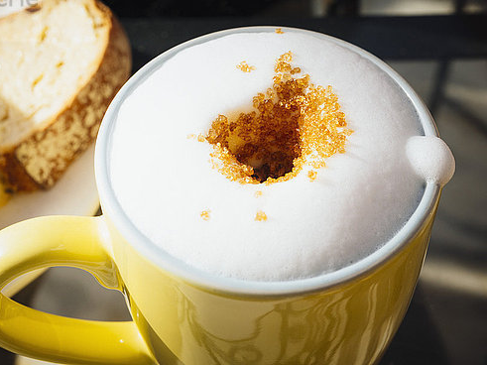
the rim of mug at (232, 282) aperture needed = 3.1 in
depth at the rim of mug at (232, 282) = 8.0 in
